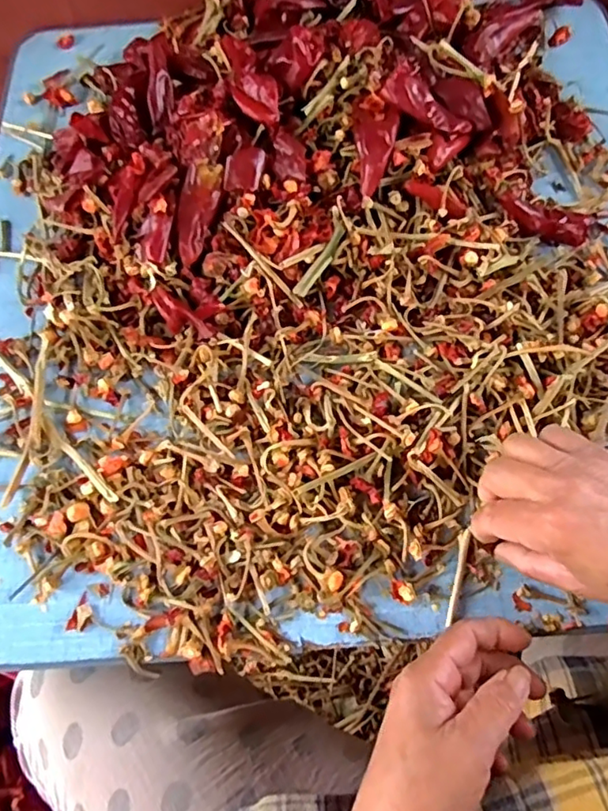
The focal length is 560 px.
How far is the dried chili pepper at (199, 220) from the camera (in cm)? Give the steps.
Endpoints: (209, 163), (183, 266)
True size ≈ 7.8 cm
Size in pixels = √((209 - 183)² + (266 - 163)²) = 106 px
Depth = focal length · true size / size in pixels = 560 · 7.8 / 106 = 41.2 cm
